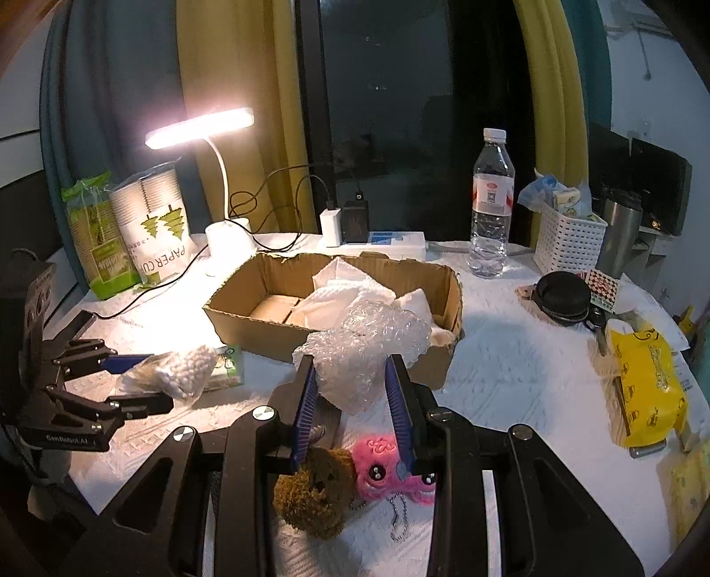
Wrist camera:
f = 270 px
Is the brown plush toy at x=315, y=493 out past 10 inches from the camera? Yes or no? No.
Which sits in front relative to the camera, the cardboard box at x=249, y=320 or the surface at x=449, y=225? The cardboard box at x=249, y=320.
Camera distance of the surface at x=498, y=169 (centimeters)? 30.2 centimeters.
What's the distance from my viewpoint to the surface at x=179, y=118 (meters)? 0.491 meters.
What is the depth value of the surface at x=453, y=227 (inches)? 36.0 inches.
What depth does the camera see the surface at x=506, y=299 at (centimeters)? 33.8 centimeters.
